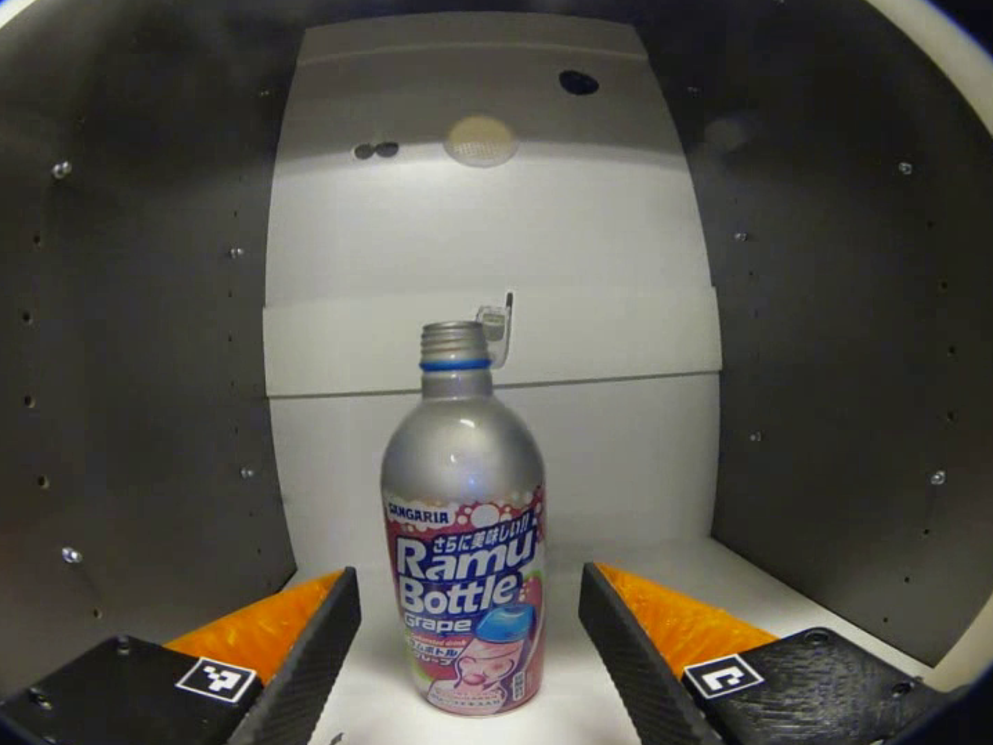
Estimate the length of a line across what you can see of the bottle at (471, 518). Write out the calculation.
Real size ≈ 5.4 cm
Endpoints: (383, 518), (545, 518)
Size in pixels = 545 - 383 = 162 px
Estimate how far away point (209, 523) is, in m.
0.191
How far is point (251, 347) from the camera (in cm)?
26.4
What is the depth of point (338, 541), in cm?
28.8
